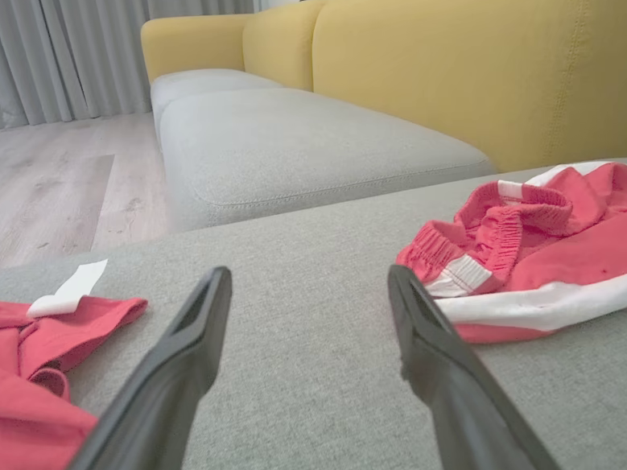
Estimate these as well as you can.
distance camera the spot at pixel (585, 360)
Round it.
About 8in

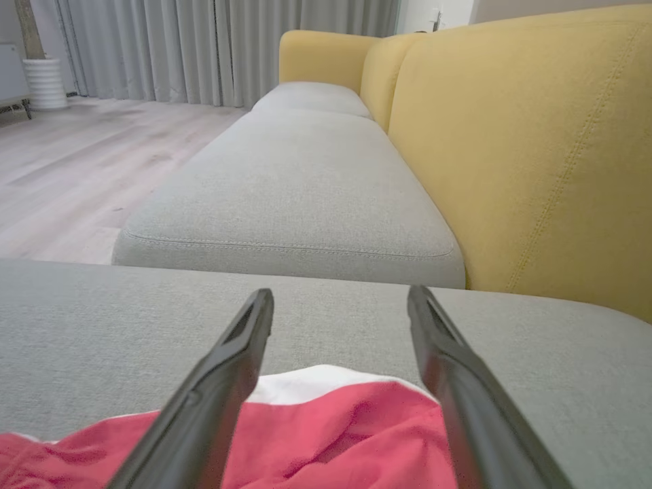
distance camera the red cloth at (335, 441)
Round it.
About 7in

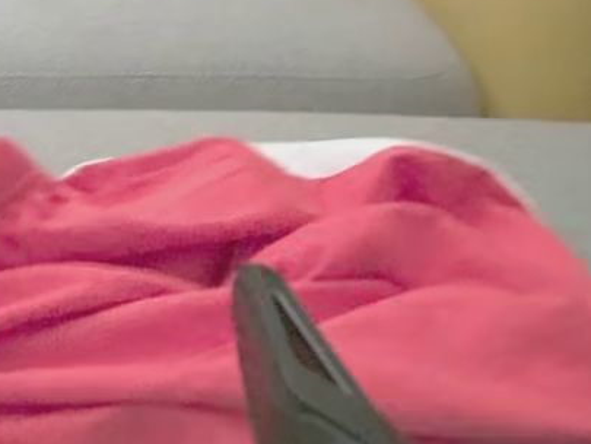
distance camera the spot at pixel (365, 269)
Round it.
About 8in

